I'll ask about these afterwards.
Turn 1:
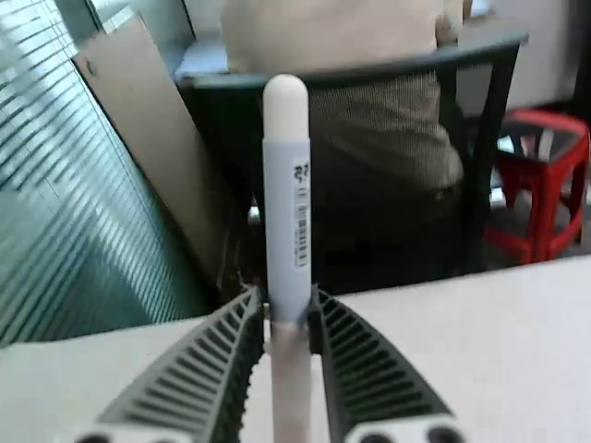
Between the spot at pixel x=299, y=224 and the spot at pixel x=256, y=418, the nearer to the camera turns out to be the spot at pixel x=299, y=224.
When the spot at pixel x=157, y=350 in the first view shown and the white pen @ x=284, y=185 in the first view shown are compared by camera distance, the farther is the spot at pixel x=157, y=350 in the first view shown.
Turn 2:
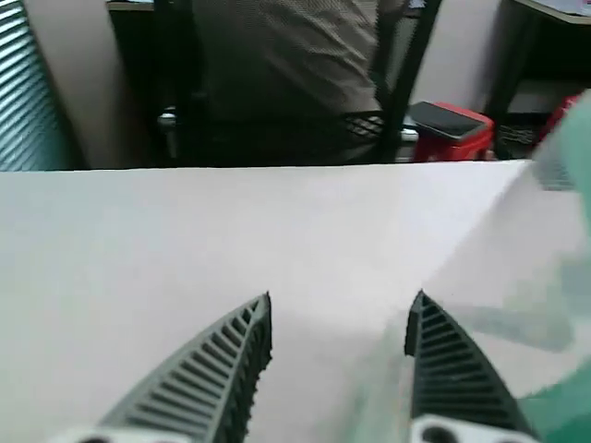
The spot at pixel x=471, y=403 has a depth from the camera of 3.4 in.
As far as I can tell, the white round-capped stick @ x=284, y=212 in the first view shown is 4.8 in from the camera.
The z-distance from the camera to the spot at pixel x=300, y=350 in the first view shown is 5.2 in.
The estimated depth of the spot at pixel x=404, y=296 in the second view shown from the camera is 13.4 in.
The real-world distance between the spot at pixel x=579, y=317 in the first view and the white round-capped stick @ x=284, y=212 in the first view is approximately 18.6 in.
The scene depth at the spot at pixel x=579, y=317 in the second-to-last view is 17.9 in.
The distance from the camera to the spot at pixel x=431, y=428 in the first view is 3.0 in.
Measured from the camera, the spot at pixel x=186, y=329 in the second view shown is 12.3 in away.
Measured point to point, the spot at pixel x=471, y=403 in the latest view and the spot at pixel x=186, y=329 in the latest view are 10.0 in apart.
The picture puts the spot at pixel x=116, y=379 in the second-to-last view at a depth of 19.0 in.
